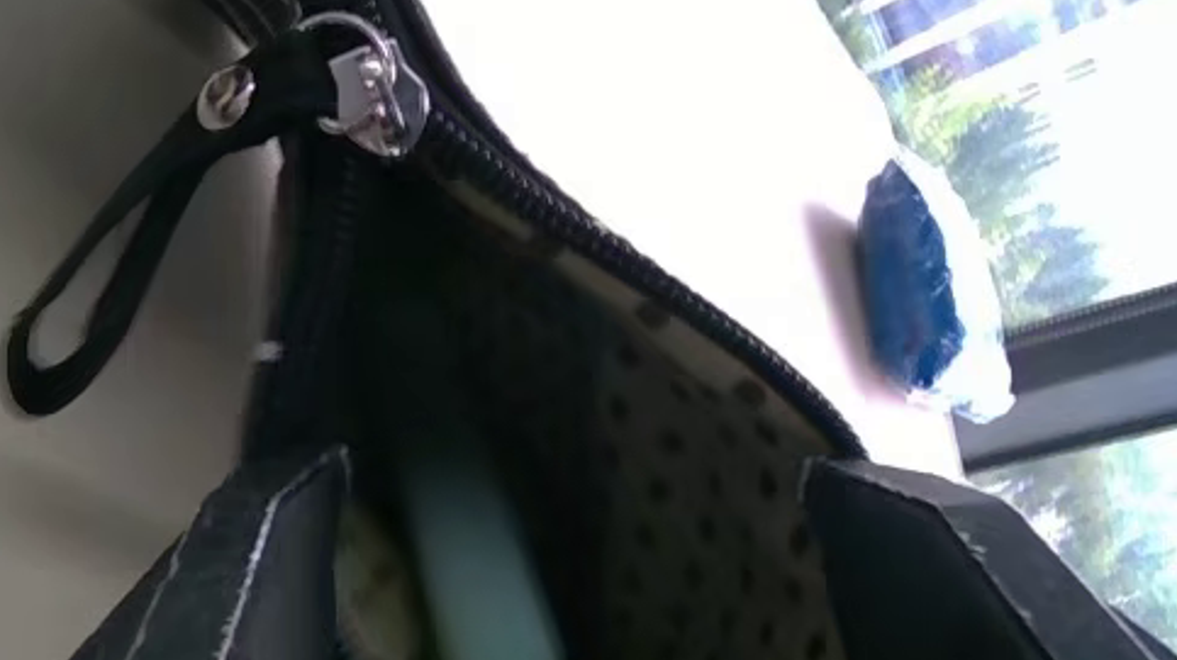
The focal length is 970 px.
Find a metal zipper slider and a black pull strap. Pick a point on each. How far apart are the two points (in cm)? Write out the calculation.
Metal zipper slider: pixel (381, 96), depth ≈ 10.5 cm
Black pull strap: pixel (296, 88), depth ≈ 10.8 cm
Offset in the image plane ≈ 1.0 cm
Depth offset = 10.8 − 10.5 = 0.3 cm
Straight-line distance = √(offset in the image plane² + depth offset²) = √(1.0² + 0.3²) = 1.0 cm
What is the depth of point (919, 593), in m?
0.077
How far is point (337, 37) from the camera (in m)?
0.108
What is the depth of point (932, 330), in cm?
49.1
